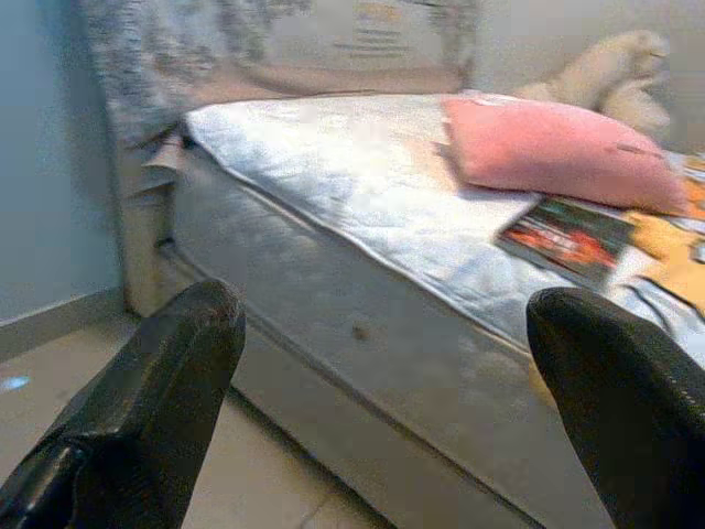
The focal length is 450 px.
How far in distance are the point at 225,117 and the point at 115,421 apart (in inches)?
33.79

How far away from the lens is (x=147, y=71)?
30.52 inches

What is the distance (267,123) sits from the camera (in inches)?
32.82

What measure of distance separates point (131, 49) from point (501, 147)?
2.072 feet

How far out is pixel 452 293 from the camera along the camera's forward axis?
0.56m

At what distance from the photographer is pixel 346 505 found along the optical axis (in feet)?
2.73

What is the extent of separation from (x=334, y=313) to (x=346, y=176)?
0.705 ft

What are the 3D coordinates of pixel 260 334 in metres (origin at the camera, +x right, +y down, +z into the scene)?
(-0.174, 0.138, 0.846)

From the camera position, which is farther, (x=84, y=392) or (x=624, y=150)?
(x=624, y=150)

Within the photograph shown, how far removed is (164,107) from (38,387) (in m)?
0.63

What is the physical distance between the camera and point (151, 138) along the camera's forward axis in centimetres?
82.1

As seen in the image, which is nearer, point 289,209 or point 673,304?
point 673,304

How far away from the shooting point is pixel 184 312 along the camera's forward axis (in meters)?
0.08

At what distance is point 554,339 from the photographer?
91 millimetres

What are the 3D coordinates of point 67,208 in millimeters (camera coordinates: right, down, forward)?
(-595, -111, 930)

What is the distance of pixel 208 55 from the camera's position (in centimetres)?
88.6

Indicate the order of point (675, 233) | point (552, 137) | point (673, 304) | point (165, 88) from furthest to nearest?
point (165, 88), point (552, 137), point (675, 233), point (673, 304)

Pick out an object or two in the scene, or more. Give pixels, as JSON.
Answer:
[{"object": "cream plush toy", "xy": [611, 78]}]
